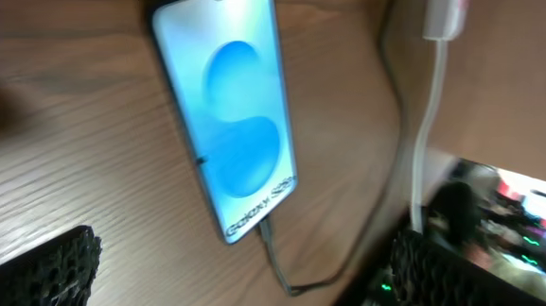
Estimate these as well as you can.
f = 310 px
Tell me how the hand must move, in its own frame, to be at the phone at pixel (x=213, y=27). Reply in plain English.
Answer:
The phone at pixel (x=213, y=27) is 16 mm left, 54 mm up and 88 mm forward.
